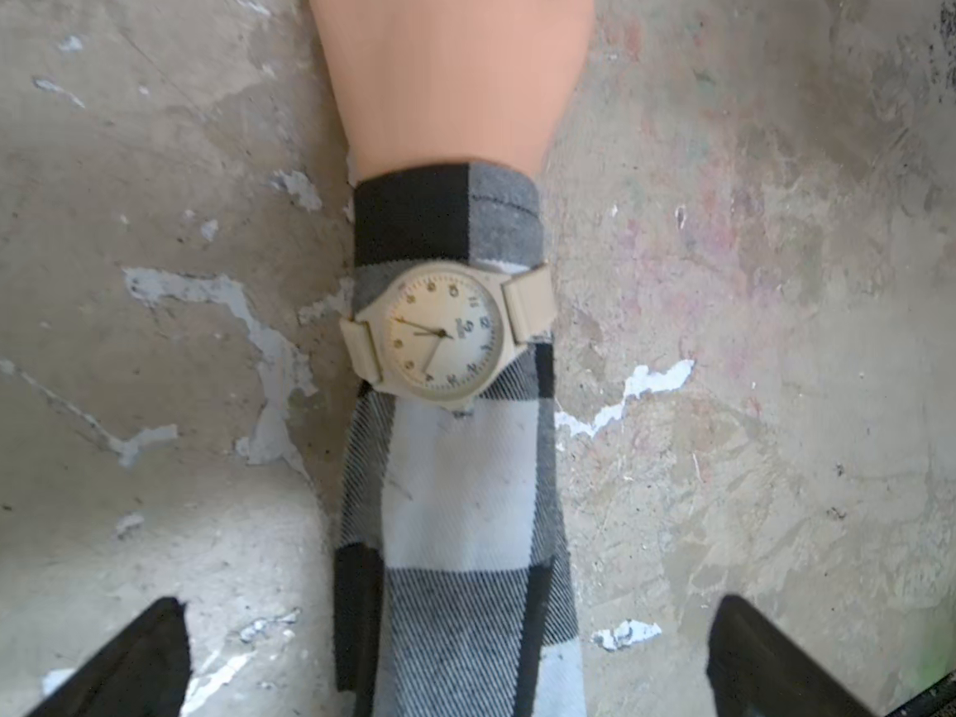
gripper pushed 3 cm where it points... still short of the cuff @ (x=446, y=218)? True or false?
true
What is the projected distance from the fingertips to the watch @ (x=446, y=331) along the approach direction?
approximately 0.054 m
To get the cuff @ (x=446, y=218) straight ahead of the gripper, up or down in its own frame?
up
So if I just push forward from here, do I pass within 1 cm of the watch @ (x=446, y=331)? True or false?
false
